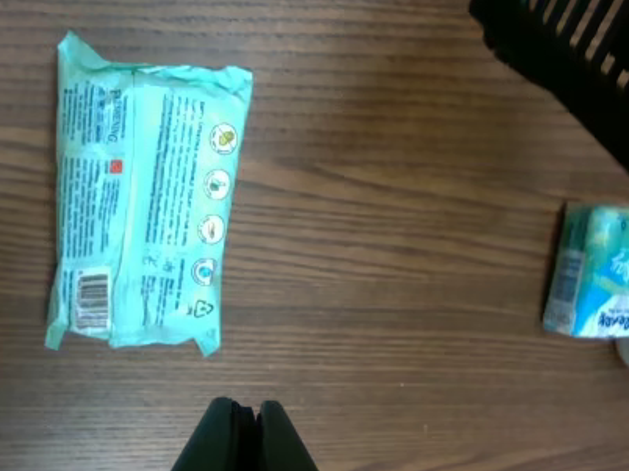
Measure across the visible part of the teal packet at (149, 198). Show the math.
True size ≈ 12.1 cm
Endpoints: (143, 344), (155, 66)
Size in the image = sqrt((155 - 143)^2 + (344 - 66)^2) = 278 px
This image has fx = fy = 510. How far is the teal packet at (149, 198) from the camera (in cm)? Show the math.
Depth = focal length * true size / size in the image = 510 * 12.1 / 278 = 22.2 cm
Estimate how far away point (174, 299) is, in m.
0.22
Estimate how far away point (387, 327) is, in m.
0.28
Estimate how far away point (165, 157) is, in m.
0.21
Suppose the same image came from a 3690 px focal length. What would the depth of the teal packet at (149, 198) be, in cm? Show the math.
Depth = focal length * true size / size in the image = 3690 * 12.1 / 278 = 160.6 cm
